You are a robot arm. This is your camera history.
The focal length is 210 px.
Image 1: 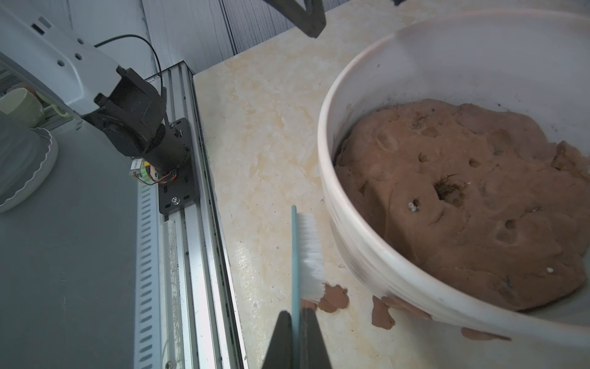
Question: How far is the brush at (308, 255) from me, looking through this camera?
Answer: The camera is separated from the brush at (308, 255) by 4.2 inches.

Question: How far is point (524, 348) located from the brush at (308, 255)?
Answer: Point (524, 348) and the brush at (308, 255) are 9.9 inches apart.

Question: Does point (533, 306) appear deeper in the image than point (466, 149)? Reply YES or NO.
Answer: NO

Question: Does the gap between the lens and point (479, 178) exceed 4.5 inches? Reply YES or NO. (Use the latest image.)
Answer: YES

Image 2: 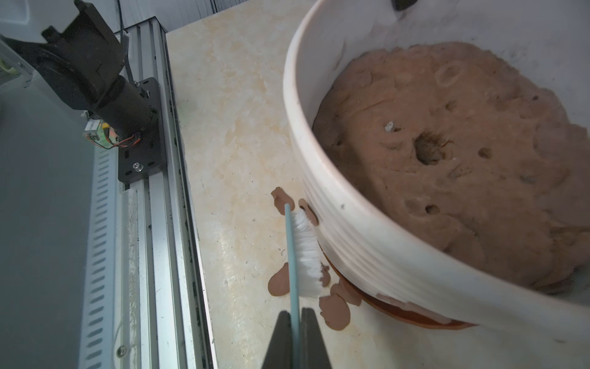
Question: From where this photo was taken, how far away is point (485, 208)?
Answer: Measured from the camera, point (485, 208) is 4.2 inches away.

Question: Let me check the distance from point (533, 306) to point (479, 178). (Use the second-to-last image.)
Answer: The actual distance between point (533, 306) and point (479, 178) is close to 3.1 inches.

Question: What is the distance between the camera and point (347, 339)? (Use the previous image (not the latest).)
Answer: Along the camera's viewing axis, point (347, 339) is 9.0 inches out.

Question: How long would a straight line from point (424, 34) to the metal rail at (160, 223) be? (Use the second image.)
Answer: The actual distance between point (424, 34) and the metal rail at (160, 223) is close to 13.5 inches.

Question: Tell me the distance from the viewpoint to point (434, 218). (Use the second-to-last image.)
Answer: The photo places point (434, 218) at a depth of 5.7 inches.

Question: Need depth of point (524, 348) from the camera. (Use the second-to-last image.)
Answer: From where the picture was taken, point (524, 348) is about 7.7 inches away.

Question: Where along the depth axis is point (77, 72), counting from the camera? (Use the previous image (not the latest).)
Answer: The estimated depth of point (77, 72) from the camera is 9.0 inches.

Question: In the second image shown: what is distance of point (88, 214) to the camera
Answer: Along the camera's viewing axis, point (88, 214) is 11.7 inches out.

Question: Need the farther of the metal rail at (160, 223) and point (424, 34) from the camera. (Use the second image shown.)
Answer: Of the metal rail at (160, 223) and point (424, 34), the more remote from the camera is the metal rail at (160, 223).

